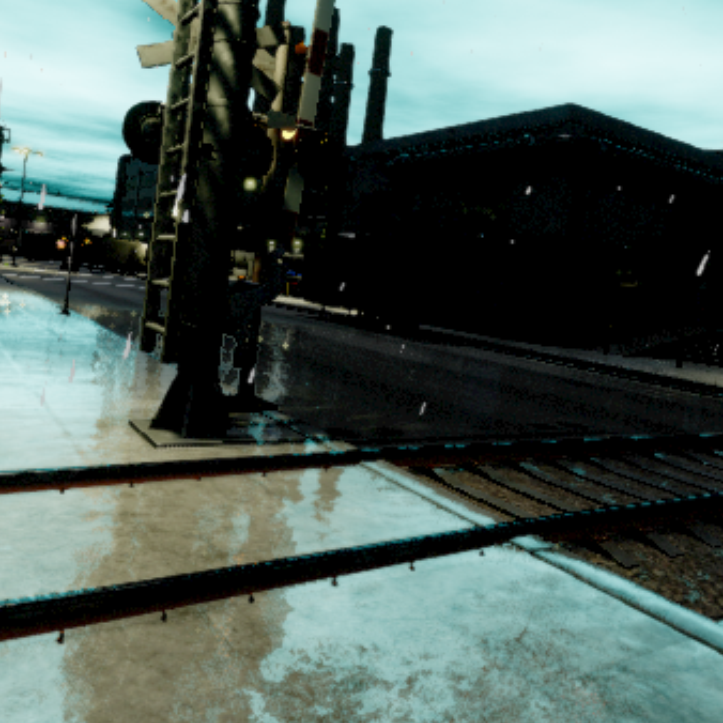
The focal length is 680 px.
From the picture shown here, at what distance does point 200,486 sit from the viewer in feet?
19.3

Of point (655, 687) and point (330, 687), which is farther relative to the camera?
point (655, 687)

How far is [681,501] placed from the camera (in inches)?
266

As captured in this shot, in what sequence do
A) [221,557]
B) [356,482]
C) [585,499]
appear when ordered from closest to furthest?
[221,557] → [356,482] → [585,499]

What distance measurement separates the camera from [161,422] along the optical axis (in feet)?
23.9

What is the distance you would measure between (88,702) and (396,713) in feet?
4.26

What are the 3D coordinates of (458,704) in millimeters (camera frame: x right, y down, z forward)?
(436, 1530, 3304)

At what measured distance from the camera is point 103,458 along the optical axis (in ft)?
20.8

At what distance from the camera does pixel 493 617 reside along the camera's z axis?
13.7ft

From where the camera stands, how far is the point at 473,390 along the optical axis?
15.5 metres

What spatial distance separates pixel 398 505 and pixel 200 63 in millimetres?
4593

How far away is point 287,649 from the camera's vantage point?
359 cm

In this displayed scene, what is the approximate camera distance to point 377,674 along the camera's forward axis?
3.46 m

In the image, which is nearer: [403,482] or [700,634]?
[700,634]

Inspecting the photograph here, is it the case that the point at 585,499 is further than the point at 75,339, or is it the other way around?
the point at 75,339

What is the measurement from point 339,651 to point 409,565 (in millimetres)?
1235

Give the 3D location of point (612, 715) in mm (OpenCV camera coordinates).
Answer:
(1151, 1604, 3369)

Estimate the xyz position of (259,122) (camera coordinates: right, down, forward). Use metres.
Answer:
(-1.38, -3.22, 8.87)

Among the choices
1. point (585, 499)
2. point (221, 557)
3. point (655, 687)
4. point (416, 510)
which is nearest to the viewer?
point (655, 687)

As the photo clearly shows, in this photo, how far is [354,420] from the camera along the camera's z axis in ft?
35.0

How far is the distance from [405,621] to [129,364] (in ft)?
29.4

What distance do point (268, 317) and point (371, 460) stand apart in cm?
2507

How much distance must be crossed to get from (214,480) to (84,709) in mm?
3161
